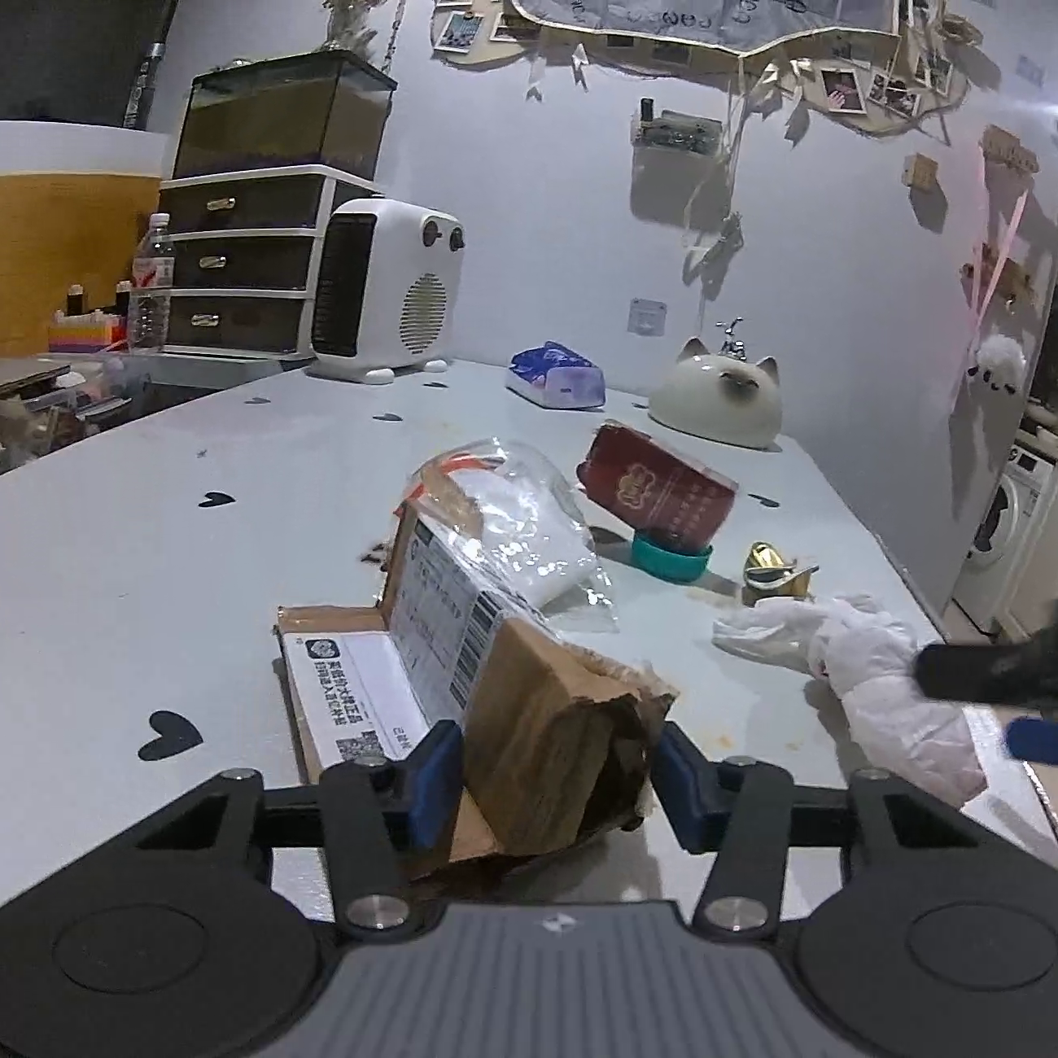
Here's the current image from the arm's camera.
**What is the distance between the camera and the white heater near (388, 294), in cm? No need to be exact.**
around 65 cm

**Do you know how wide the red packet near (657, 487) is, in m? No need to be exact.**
around 0.05 m

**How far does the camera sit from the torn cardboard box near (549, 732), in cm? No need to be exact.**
around 13 cm

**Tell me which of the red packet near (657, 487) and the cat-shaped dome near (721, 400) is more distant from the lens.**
the cat-shaped dome

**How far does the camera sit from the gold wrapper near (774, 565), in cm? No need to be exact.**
around 36 cm

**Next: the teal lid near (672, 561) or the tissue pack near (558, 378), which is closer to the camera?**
the teal lid

